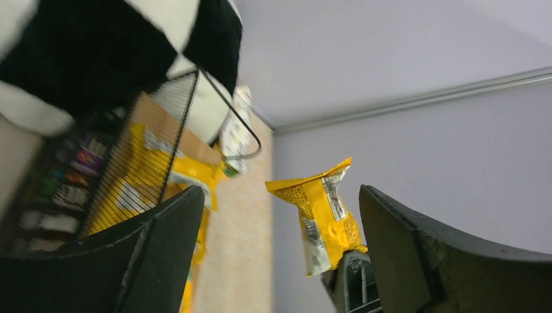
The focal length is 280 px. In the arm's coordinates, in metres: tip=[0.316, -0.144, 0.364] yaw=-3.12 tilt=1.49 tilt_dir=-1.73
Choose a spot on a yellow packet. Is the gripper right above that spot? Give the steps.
Yellow packet: pixel (327, 220)
Where the gripper would land: left of the image
Offset right in the image ≈ 0.073 m
Offset up in the image ≈ 0.004 m
Image right, in the arm's axes = (cos(yaw), sin(yaw)) = (cos(-3.12), sin(-3.12)) = (-1.000, -0.022)
Image up, in the arm's axes = (-sin(yaw), cos(yaw)) = (0.022, -1.000)
Move = offset right × image right + offset up × image up = 0.073 × (-1.000, -0.022) + 0.004 × (0.022, -1.000) = (-0.073, -0.006) m
New position = tip + move = (0.316, -0.144) + (-0.073, -0.006) = (0.243, -0.150) m
Length of the move = √((-0.073)² + (-0.006)²) = 0.073 m
Lined up (within 0.02 m)? 0.073 ≥ 0.02, so no
